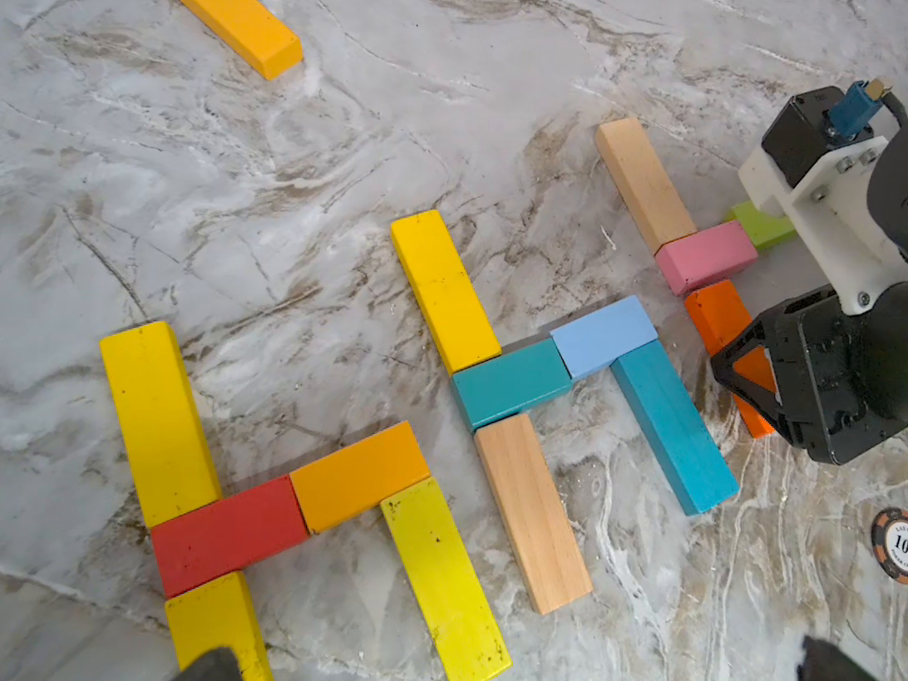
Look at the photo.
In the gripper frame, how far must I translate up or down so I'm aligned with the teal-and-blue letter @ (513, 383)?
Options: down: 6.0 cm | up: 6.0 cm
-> down: 6.0 cm
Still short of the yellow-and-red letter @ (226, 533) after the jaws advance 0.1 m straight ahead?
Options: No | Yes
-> Yes
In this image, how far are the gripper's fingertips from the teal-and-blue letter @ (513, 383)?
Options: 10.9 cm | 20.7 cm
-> 20.7 cm
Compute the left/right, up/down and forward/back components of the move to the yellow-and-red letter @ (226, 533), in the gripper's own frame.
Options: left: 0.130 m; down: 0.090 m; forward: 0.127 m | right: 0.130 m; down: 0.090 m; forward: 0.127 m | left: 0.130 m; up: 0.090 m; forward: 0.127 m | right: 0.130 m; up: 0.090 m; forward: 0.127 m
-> left: 0.130 m; down: 0.090 m; forward: 0.127 m
